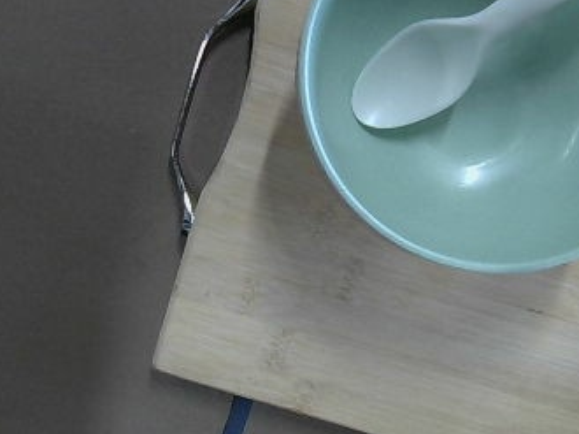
What's the depth of pixel (514,260) in this frame? Don't use digits.
Answer: eleven inches
Depth reading at pixel (514,415)? Don't use digits.
Answer: fourteen inches
Quick one: depth of pixel (351,36)? Don't use digits.
Answer: twelve inches
I'd like the distance from the camera to pixel (172,354). Don't use digits.
Answer: fourteen inches
How much is the distance from pixel (234,134) to pixel (172,354)? Don't use digits.
Answer: four inches
How far into the scene is pixel (234,134), counting from the camera? Don't use digits.
Answer: fourteen inches
